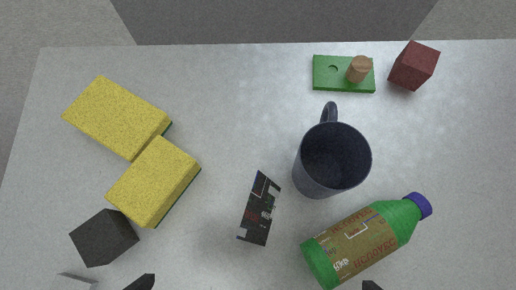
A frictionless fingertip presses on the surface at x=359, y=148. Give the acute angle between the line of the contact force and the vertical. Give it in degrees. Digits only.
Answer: 88
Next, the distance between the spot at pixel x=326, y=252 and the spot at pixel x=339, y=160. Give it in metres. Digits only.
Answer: 0.117
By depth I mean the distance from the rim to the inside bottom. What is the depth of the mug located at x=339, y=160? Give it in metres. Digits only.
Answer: 0.084
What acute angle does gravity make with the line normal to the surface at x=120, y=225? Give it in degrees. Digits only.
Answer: 89
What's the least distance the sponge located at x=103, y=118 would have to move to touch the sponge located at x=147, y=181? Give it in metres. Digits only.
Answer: 0.009
